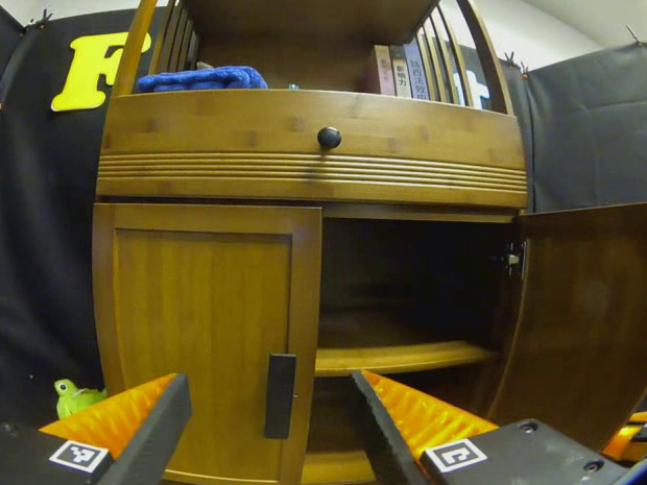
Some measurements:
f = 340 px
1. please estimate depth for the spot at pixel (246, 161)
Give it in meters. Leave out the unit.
0.362
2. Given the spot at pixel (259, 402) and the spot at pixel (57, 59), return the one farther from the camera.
spot at pixel (57, 59)
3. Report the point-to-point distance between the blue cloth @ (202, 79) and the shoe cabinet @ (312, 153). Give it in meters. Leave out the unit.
0.209
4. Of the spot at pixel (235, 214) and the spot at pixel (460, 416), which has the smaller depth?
spot at pixel (460, 416)
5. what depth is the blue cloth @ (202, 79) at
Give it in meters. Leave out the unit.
0.393
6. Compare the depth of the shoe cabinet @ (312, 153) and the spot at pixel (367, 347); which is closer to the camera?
shoe cabinet @ (312, 153)
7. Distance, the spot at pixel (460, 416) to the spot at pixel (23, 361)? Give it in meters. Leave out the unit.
1.147
